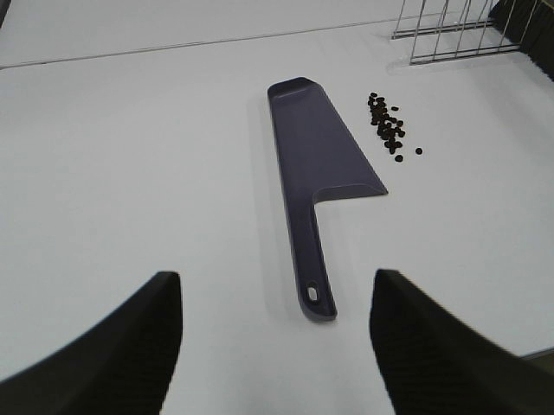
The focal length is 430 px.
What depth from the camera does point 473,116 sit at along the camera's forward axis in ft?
1.83

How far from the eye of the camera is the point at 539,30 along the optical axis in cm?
61.9

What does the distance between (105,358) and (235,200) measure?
39.8 centimetres

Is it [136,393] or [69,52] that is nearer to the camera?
[136,393]

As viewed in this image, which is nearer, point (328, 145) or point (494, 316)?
point (494, 316)

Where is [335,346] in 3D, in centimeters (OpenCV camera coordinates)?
(5.1, 13.4, 36.5)

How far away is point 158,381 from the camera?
0.10 m

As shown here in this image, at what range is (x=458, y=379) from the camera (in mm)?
71

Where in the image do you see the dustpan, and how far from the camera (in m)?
(316, 163), 0.493 m

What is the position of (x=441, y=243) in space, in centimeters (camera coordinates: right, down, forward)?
(16.6, 5.5, 43.0)

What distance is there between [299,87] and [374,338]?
1.623 feet

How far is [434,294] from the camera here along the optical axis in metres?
0.40

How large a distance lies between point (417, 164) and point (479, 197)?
0.248ft

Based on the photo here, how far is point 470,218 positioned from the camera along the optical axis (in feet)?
1.48

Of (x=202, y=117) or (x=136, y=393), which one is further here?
(x=202, y=117)

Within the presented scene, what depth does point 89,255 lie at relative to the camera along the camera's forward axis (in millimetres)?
429

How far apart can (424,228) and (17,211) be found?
0.43 m

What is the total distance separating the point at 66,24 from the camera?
0.73 m
